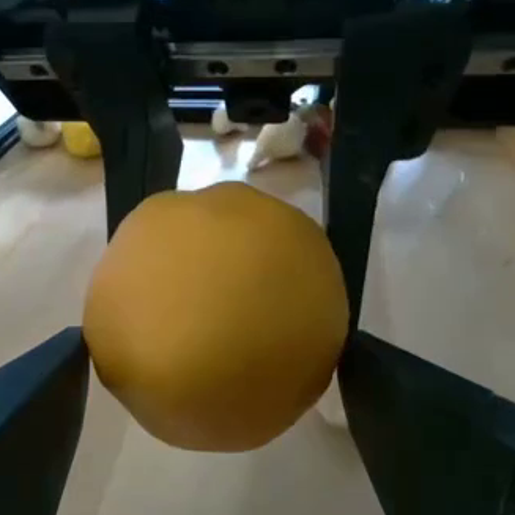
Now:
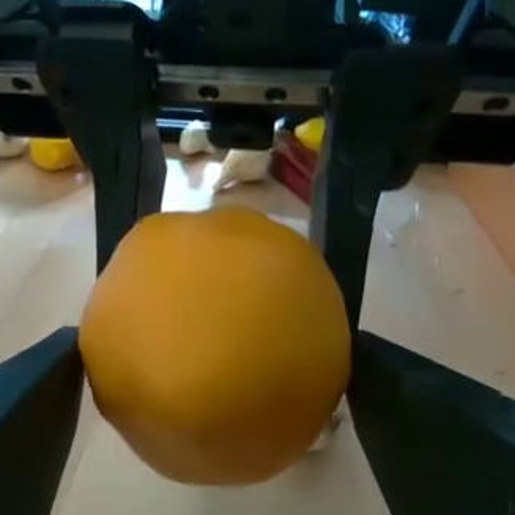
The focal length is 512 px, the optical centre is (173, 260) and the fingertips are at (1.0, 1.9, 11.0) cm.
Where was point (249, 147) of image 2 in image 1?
[266, 121]
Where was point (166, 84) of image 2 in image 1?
[175, 62]
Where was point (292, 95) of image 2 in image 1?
[302, 66]
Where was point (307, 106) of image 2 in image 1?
[322, 77]
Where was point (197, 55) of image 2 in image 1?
[205, 32]
